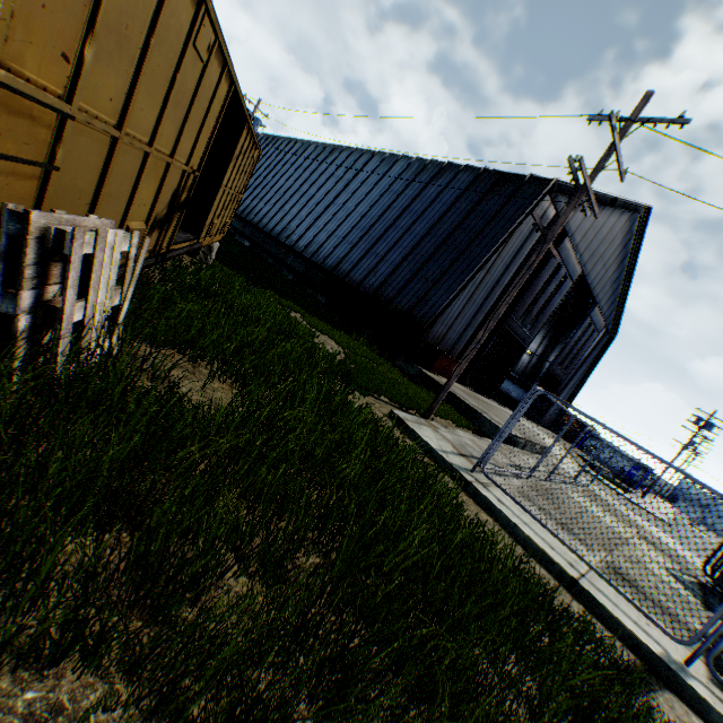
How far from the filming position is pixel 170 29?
3467 mm

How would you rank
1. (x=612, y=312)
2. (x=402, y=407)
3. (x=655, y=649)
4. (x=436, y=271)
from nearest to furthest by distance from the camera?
1. (x=655, y=649)
2. (x=402, y=407)
3. (x=436, y=271)
4. (x=612, y=312)

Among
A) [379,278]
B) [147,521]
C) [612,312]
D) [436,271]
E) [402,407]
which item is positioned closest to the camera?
[147,521]

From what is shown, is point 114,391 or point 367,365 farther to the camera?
point 367,365

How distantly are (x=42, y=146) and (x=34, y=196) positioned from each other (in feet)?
1.21

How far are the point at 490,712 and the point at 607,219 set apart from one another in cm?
2768

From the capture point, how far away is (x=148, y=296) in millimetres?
5406

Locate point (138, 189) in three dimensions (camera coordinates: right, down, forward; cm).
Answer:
(-263, -203, 426)

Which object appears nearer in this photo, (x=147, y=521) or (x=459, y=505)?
(x=147, y=521)

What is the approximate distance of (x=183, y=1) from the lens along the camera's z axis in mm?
3477

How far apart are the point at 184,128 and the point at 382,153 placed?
83.0ft

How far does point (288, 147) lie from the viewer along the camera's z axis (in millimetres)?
36375

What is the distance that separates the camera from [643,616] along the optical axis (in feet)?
18.4

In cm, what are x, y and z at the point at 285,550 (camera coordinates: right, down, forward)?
(-52, 130, 248)

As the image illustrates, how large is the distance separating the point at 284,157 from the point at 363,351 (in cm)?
3031

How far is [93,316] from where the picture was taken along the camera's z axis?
10.2 ft

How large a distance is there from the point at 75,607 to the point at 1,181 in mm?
2582

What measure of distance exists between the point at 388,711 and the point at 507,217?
19399 millimetres

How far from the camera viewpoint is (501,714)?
2352mm

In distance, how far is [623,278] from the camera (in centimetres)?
2908

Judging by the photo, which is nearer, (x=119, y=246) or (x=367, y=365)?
(x=119, y=246)

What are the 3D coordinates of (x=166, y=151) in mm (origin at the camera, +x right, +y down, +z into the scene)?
(-2544, -2735, 4719)

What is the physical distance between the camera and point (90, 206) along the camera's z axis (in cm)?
351
